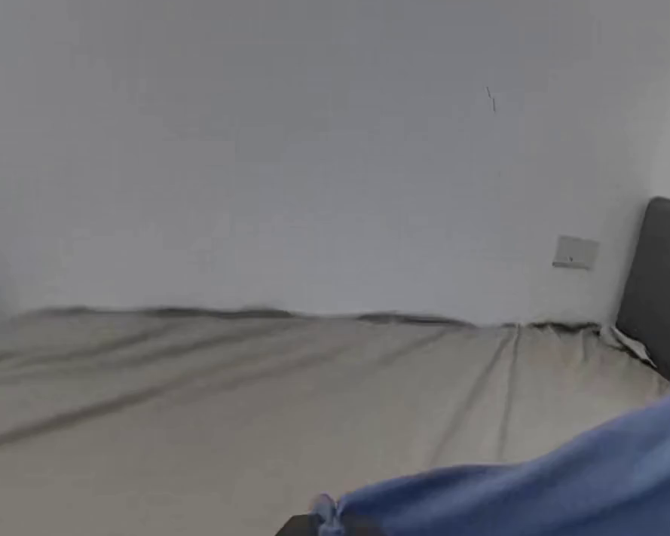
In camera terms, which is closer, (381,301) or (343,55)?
(343,55)

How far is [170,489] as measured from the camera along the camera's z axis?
55.6 centimetres

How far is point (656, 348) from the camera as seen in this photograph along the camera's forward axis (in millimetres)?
1099

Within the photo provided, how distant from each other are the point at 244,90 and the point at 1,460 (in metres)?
0.946

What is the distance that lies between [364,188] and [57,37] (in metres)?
0.917

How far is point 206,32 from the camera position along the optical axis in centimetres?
93.5

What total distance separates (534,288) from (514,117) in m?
0.531

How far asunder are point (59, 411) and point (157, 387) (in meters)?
0.207

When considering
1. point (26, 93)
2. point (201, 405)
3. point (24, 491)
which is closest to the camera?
point (24, 491)

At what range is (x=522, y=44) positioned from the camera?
3.362 feet

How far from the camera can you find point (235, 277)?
1.142 m

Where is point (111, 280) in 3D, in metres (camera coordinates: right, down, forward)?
(-0.621, 0.017, 1.096)

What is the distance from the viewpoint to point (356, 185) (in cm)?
110.7

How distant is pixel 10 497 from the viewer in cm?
46.9

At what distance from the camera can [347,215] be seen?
1.129 m

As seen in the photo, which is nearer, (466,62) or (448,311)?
(466,62)

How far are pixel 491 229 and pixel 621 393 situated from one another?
1.911 ft

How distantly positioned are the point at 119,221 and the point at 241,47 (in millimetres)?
543

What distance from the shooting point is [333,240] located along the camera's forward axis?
1.145 meters

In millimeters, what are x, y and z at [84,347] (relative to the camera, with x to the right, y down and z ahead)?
(-605, 174, 906)

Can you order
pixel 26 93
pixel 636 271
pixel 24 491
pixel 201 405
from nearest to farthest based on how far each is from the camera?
pixel 24 491
pixel 201 405
pixel 26 93
pixel 636 271

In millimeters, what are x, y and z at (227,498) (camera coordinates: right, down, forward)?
(-161, 337, 557)

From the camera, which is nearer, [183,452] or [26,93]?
[183,452]
